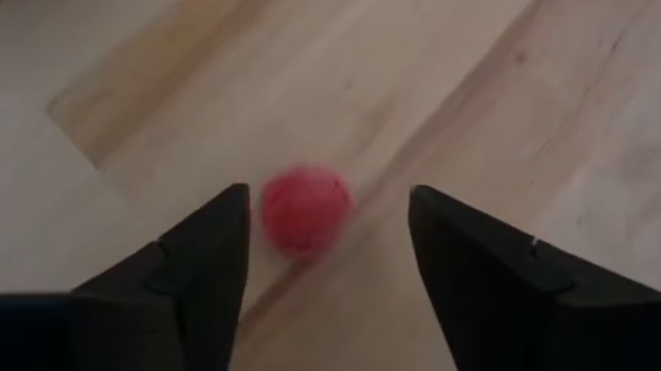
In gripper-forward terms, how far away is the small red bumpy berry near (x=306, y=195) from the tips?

Moving straight along its axis, the tool tip reaches the level of the small red bumpy berry near (x=306, y=195) after 0.7 inches.

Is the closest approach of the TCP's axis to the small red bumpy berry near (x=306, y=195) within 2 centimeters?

Yes.

